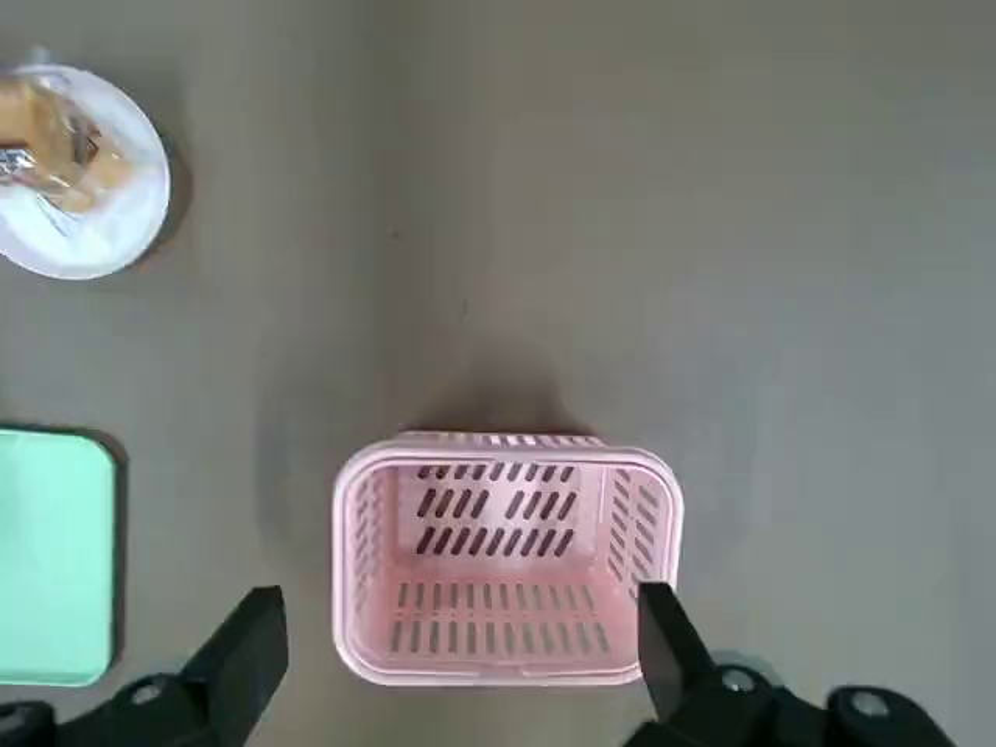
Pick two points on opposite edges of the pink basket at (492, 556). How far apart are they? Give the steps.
Real span ≈ 27.7 cm
Edge pixels: (333, 559), (677, 559)
Apparent span = 677 - 333 = 344 px
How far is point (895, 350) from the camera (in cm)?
62.7
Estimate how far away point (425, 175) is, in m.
0.573
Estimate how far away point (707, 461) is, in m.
0.633
